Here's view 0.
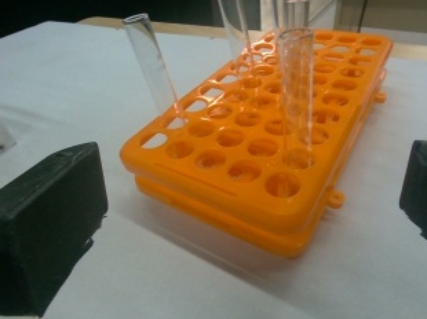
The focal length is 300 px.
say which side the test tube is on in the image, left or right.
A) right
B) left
B)
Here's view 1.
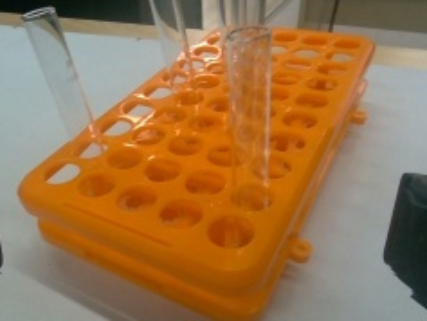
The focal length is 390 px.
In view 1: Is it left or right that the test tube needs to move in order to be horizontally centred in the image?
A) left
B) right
B)
